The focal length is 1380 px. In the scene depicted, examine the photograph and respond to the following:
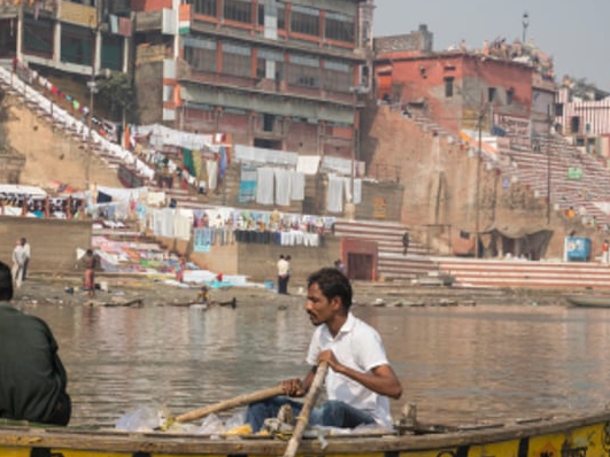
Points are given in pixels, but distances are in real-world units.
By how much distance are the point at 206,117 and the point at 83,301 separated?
97.8 feet

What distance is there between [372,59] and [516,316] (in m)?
37.5

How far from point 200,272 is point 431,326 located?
11293 millimetres

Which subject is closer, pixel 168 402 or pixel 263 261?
pixel 168 402

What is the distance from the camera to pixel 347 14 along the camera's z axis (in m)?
71.9

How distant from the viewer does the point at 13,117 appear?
52.4 metres

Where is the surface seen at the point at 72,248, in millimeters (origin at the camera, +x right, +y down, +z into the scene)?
(-6652, 588, 39387)

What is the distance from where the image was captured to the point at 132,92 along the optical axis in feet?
201

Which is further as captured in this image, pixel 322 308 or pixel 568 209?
pixel 568 209

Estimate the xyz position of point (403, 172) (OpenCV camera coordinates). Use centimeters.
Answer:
(496, -283, 7076)

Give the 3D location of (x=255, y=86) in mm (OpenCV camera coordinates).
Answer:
(-2338, -6745, 65716)

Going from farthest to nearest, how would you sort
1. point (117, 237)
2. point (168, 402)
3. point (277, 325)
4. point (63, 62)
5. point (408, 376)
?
point (63, 62) → point (117, 237) → point (277, 325) → point (408, 376) → point (168, 402)

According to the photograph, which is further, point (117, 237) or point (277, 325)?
point (117, 237)

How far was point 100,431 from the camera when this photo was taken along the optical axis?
8.24 m

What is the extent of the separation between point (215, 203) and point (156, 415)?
43255 millimetres

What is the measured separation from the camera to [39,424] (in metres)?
8.32

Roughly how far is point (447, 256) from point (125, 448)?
2091 inches

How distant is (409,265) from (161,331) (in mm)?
30429

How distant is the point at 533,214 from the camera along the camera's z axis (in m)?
65.2

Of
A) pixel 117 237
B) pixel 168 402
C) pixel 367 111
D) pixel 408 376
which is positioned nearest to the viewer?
pixel 168 402

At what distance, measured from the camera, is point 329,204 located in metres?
58.8

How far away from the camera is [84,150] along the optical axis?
166 ft

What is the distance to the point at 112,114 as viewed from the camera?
60895 mm
